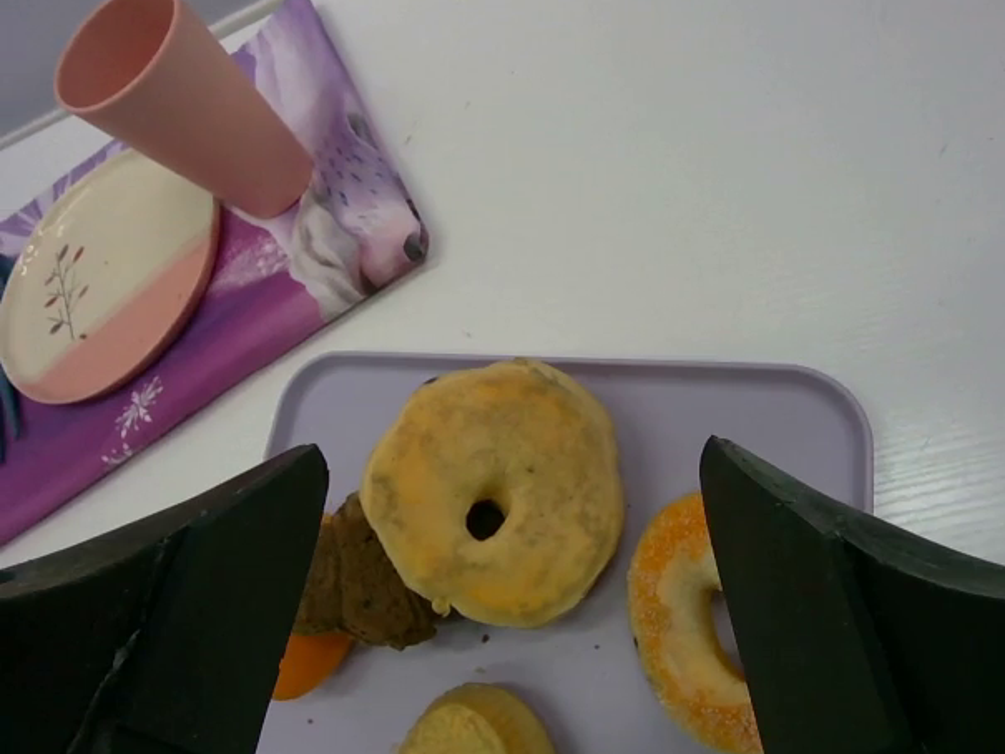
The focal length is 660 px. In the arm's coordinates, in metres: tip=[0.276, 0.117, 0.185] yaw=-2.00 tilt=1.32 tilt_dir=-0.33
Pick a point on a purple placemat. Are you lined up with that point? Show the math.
Purple placemat: at (296, 269)
Spot straight below the gripper: (646, 547)
Offset right in the picture ≈ -0.203 m
Offset up in the picture ≈ 0.181 m
Picture right, in the arm's axes = (cos(yaw), sin(yaw)) = (cos(-2.00), sin(-2.00)) = (-0.416, -0.909)
Picture up, in the arm's axes = (-sin(yaw), cos(yaw)) = (0.909, -0.416)
Move = offset right × picture right + offset up × picture up = -0.203 × (-0.416, -0.909) + 0.181 × (0.909, -0.416) = (0.249, 0.109) m
Target = tip + move = (0.276, 0.117) + (0.249, 0.109) = (0.525, 0.226) m
Distance to move = √(0.249² + 0.109²) = 0.272 m
Lined up (within 0.02 m)? 0.272 ≥ 0.02, so no
